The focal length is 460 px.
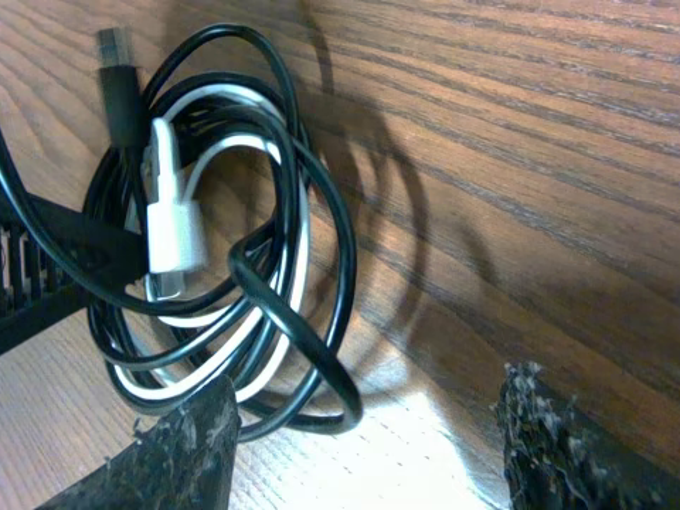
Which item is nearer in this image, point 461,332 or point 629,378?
point 629,378

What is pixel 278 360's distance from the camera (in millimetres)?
135

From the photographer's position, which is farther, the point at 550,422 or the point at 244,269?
the point at 244,269

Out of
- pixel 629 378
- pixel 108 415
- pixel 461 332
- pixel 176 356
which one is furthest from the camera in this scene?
pixel 108 415

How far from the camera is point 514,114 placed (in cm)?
12.3

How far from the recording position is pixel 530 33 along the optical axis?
0.407 feet

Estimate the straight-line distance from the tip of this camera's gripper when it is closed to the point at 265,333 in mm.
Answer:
45

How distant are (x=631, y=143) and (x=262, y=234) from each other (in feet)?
0.328

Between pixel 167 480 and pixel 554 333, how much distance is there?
0.090 m

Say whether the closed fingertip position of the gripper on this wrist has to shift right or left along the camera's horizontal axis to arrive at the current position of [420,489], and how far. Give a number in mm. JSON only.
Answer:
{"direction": "right", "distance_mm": 18}

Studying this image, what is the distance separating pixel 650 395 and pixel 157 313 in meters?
0.139

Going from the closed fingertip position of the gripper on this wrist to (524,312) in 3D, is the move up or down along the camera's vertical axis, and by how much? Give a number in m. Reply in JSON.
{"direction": "up", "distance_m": 0.020}

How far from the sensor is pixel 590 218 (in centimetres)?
10.9

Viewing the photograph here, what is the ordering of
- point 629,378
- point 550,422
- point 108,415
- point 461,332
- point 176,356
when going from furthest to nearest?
1. point 108,415
2. point 176,356
3. point 461,332
4. point 629,378
5. point 550,422

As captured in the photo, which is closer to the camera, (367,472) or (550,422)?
(550,422)

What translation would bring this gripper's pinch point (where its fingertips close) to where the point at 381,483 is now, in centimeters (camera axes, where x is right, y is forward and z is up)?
(0.8, 3.2, -2.9)

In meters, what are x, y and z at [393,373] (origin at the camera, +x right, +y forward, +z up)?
(0.015, 0.130, -0.033)

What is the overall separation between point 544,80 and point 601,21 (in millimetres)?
19

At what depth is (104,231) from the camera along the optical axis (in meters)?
0.159

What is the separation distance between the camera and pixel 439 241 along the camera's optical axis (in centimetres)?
12.8

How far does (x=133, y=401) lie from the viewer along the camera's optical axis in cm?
15.2

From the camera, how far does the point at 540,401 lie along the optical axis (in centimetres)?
7.7

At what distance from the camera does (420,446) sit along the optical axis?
4.82 inches

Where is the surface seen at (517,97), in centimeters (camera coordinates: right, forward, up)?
(4.9, 12.3, 4.3)

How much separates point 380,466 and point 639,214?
93 mm

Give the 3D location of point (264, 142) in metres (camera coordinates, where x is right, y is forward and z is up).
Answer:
(-0.024, 0.148, 0.036)

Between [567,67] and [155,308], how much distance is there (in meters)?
0.141
